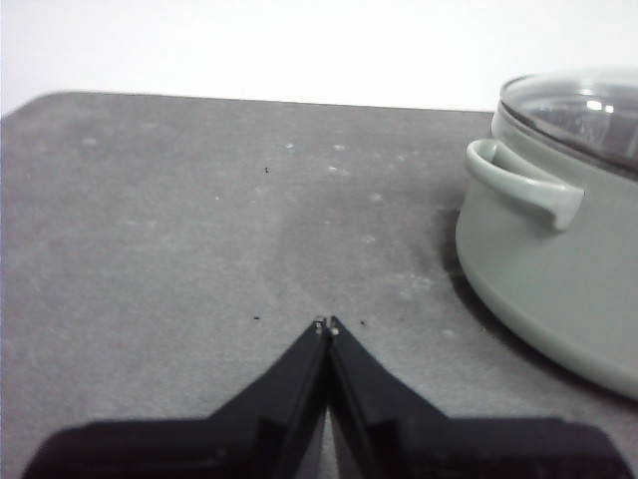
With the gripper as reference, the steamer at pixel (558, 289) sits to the right.
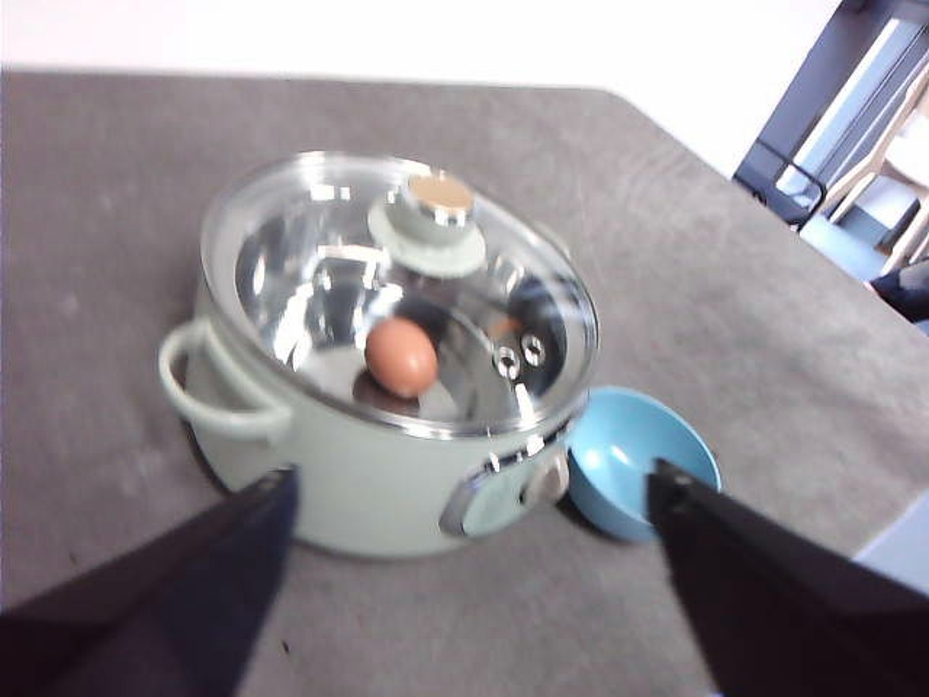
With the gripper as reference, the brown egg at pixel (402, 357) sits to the left.
